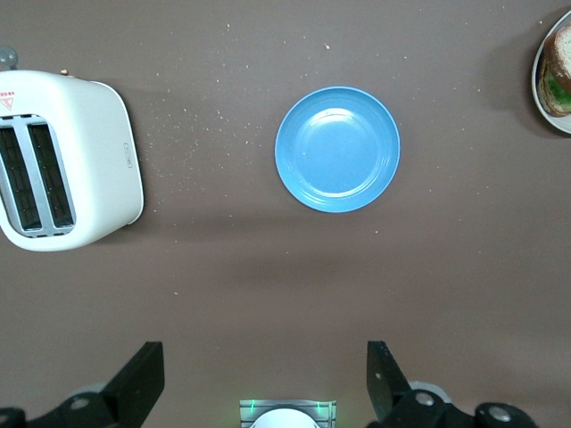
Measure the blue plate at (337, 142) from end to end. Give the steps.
Actual size ≈ 19.7 cm
Opposite edges: (337, 86), (337, 211)
Size in pixels = 211 − 86 = 125 px
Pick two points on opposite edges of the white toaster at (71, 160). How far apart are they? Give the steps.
Actual size ≈ 21.7 cm
Opposite edges: (71, 78), (71, 248)
Size in pixels = 248 − 78 = 170 px
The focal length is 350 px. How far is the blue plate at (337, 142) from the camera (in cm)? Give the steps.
Depth = focal length × actual size / size in pixels = 350 × 19.7 / 125 = 55.2 cm
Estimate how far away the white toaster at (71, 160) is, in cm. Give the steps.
Depth = focal length × actual size / size in pixels = 350 × 21.7 / 170 = 44.7 cm
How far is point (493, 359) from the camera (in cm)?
66.9
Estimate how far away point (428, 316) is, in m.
0.647
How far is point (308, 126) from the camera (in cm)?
55.3
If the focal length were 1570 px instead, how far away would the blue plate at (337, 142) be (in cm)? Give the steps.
Depth = focal length × actual size / size in pixels = 1570 × 19.7 / 125 = 247.4 cm
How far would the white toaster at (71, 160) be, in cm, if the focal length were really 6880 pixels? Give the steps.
Depth = focal length × actual size / size in pixels = 6880 × 21.7 / 170 = 878.2 cm
